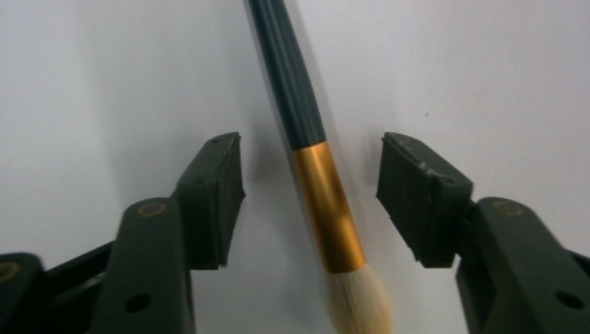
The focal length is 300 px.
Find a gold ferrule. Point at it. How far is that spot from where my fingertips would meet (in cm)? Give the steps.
Where the fingertips would meet: pixel (318, 184), depth ≈ 11.2 cm
Gold ferrule: pixel (334, 230), depth ≈ 10.2 cm
Forward = object depth - fingertip depth = 10.2 - 11.2 = -1.0 cm
Right of the fingertips ≈ 0.5 cm
Down from the fingertips ≈ 1.5 cm
Distance = √(forward² + right² + down²) = √((-1.0)² + 0.5² + 1.5²) = 1.9 cm
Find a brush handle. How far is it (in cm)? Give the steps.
Location: (285, 66)
Edges: (268, 76), (303, 66)
Size in the image = √((303 - 268)² + (76 - 66)²) = 36 px
Physical size ≈ 1.2 cm
Distance = focal length · physical size / size in the image = 300 · 1.2 / 36 = 10.0 cm
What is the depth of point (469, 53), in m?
0.102
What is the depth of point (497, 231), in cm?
6.0
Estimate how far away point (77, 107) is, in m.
0.110
